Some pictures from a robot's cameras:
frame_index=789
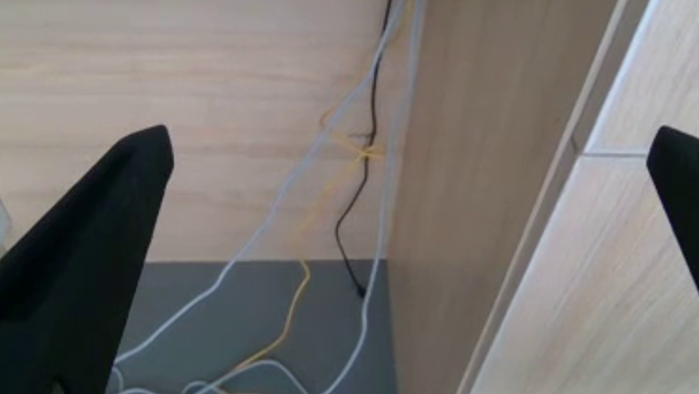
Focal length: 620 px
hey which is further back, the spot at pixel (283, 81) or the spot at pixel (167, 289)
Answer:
spot at pixel (167, 289)
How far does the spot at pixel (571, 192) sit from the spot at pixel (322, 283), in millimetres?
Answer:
831
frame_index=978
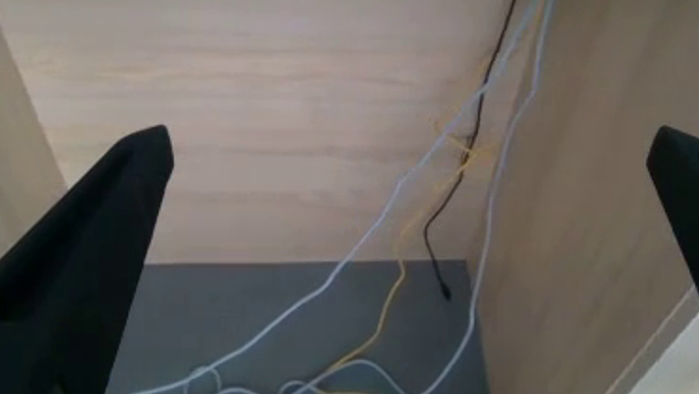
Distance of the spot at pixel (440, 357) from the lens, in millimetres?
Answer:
1115
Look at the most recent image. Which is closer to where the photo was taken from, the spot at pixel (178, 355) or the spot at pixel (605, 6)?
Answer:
spot at pixel (605, 6)
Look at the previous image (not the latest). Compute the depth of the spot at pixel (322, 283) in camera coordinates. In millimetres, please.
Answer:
1183
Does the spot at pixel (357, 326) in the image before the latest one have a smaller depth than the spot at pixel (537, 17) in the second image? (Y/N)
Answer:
N
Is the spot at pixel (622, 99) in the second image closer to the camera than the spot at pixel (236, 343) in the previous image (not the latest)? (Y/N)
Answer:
Y
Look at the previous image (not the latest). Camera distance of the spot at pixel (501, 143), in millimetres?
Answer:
503
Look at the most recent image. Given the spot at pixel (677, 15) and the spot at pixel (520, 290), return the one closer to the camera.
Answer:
spot at pixel (677, 15)
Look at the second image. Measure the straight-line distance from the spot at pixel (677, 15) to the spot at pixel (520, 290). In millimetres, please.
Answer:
493
